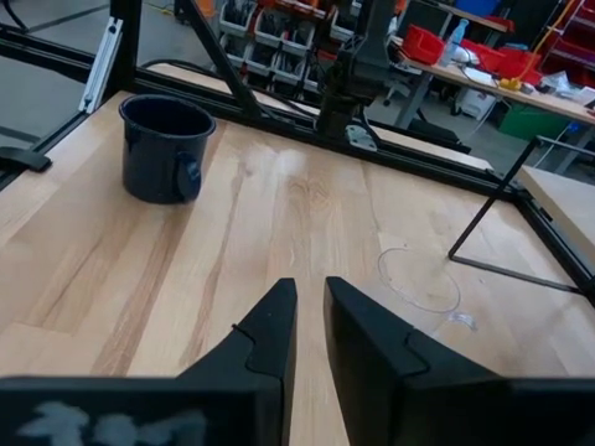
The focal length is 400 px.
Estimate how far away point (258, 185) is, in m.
0.535
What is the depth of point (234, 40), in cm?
210.3
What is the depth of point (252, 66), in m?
2.116
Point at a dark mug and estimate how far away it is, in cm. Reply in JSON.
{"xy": [170, 149], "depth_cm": 39.9}
